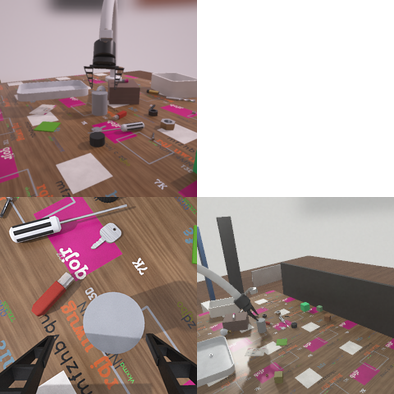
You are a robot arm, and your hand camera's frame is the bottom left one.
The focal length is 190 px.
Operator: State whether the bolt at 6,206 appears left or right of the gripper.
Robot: left
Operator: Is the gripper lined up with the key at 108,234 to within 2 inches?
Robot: no
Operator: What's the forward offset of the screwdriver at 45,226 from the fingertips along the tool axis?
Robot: approximately 4.4 inches
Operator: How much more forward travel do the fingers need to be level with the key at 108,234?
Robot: approximately 4.9 inches
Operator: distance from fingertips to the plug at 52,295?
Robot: approximately 3.4 inches
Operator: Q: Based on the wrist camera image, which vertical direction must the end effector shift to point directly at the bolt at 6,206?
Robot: up
